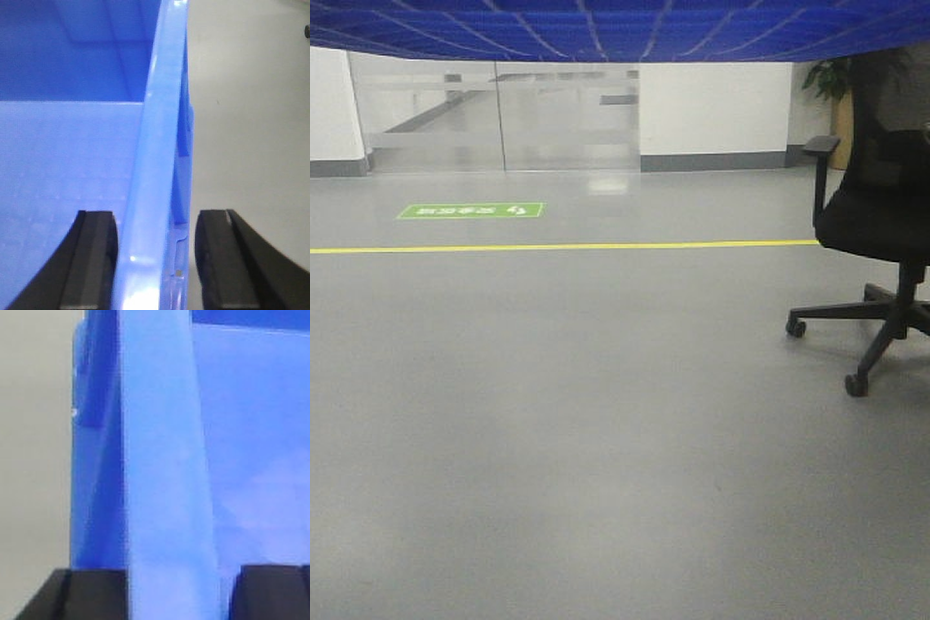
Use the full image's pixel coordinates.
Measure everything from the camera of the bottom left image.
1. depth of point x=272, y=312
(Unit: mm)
363 mm
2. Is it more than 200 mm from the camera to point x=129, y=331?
No
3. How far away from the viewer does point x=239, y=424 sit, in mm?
349 mm
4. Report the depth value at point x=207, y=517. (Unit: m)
0.115 m
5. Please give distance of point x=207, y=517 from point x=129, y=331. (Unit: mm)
33 mm
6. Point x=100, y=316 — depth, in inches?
7.4 in
